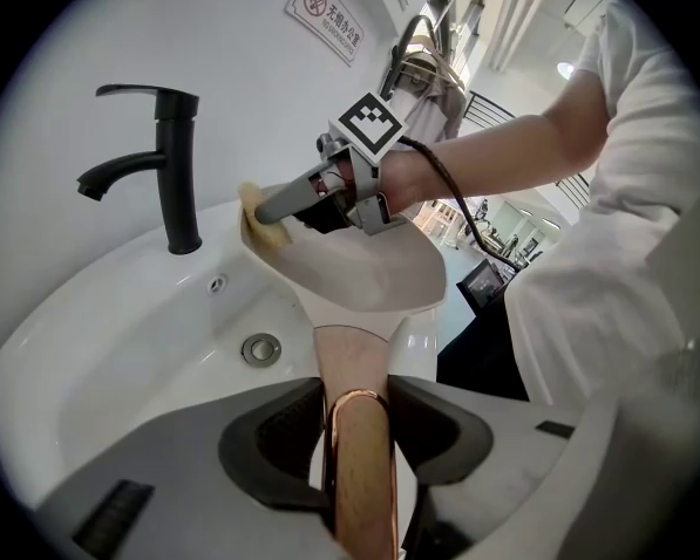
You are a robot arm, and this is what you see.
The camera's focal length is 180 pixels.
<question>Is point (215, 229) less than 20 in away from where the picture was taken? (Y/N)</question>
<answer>Y.</answer>
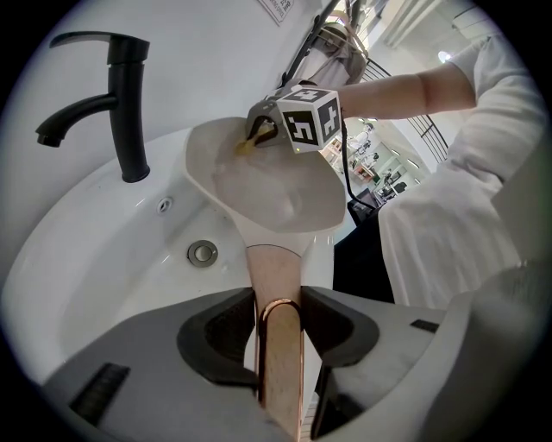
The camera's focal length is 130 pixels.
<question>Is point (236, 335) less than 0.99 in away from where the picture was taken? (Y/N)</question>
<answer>N.</answer>
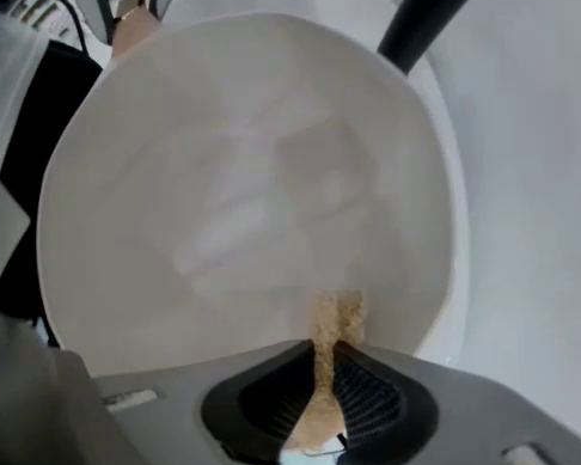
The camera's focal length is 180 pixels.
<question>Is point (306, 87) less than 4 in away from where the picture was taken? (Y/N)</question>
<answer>N.</answer>
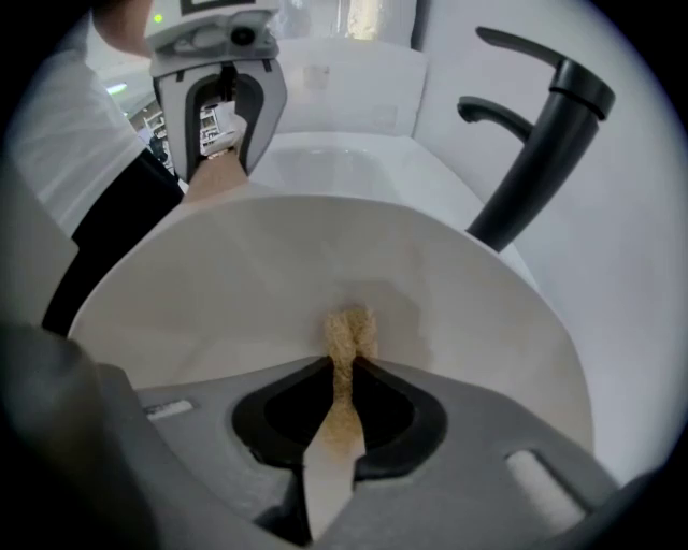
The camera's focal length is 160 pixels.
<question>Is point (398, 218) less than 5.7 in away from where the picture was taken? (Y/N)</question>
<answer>Y.</answer>
